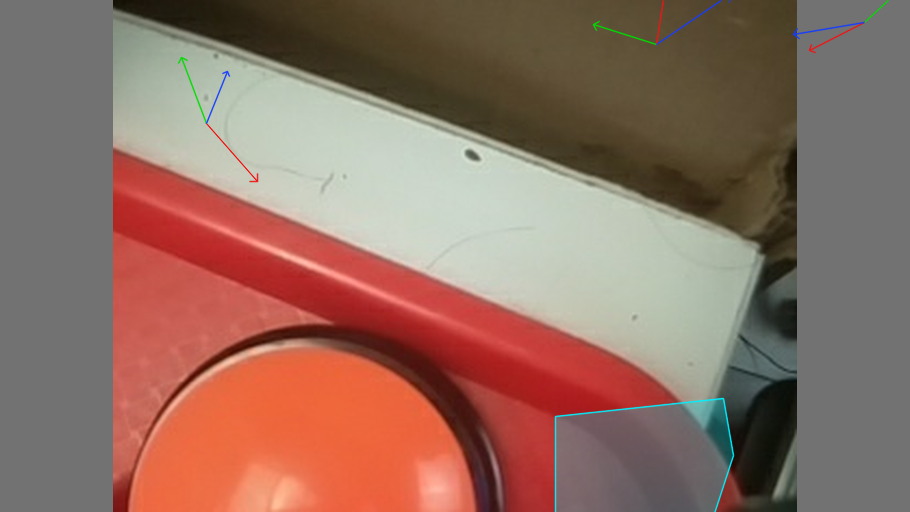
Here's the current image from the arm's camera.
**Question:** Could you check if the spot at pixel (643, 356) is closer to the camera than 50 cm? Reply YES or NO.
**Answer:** YES

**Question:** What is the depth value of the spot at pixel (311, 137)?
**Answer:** 20.6 cm

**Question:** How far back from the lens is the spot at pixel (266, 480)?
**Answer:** 14.2 cm

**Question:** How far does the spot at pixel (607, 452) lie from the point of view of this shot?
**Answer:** 18.1 cm

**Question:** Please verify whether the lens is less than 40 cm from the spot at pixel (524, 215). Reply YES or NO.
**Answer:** YES

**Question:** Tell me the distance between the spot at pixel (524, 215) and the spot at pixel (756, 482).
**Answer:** 9.4 cm

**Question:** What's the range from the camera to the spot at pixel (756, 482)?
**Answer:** 18.2 cm

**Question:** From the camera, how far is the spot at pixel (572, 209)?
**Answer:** 20.2 cm

